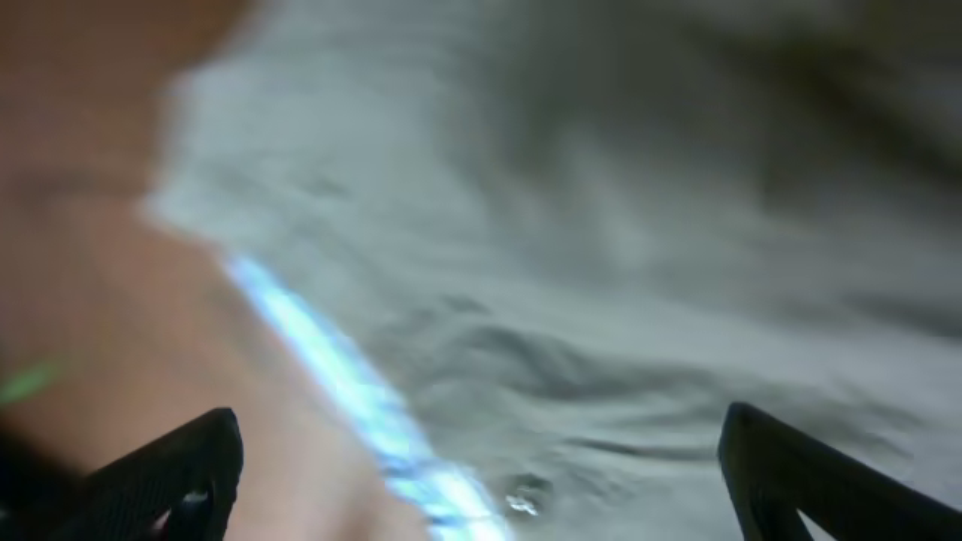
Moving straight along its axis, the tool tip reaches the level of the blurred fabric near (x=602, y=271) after 95 mm.
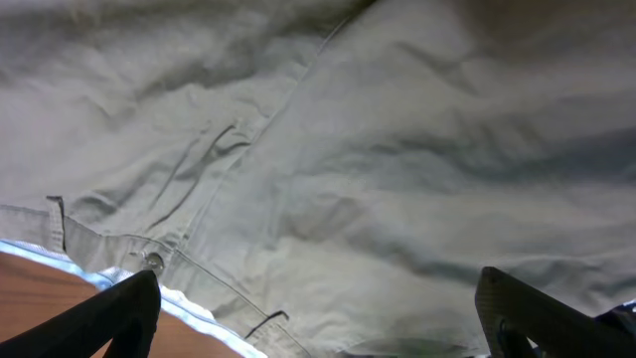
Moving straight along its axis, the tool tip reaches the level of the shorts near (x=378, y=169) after 137 mm.
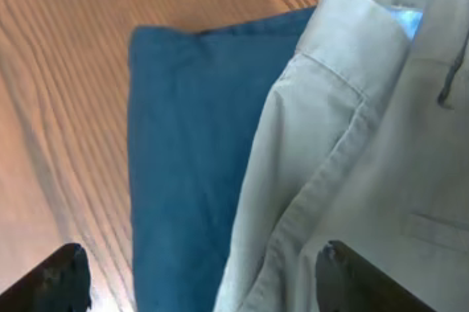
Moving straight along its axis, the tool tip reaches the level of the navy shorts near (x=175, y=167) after 155 mm.
